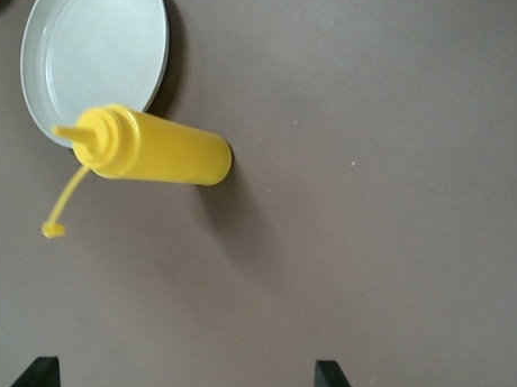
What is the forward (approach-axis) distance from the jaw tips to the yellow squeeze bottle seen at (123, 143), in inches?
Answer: ~4.3 in
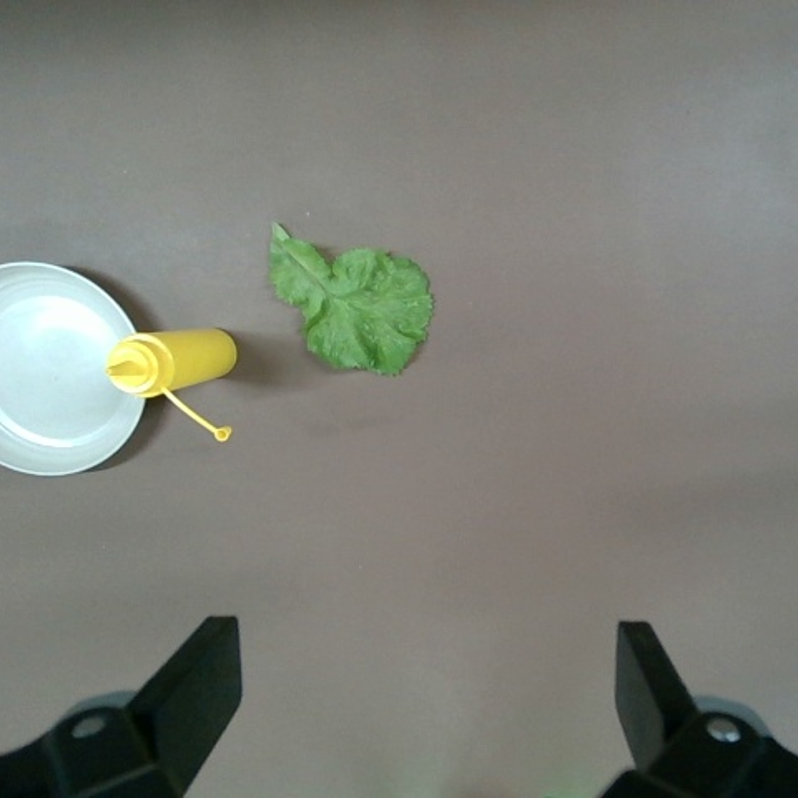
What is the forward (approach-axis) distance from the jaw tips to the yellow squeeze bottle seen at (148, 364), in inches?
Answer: ~12.1 in
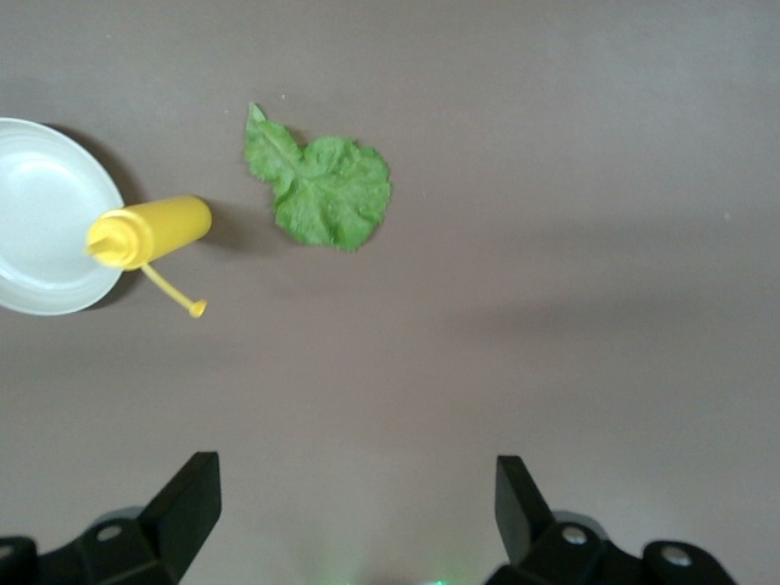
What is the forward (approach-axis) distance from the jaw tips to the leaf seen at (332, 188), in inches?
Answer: ~13.1 in
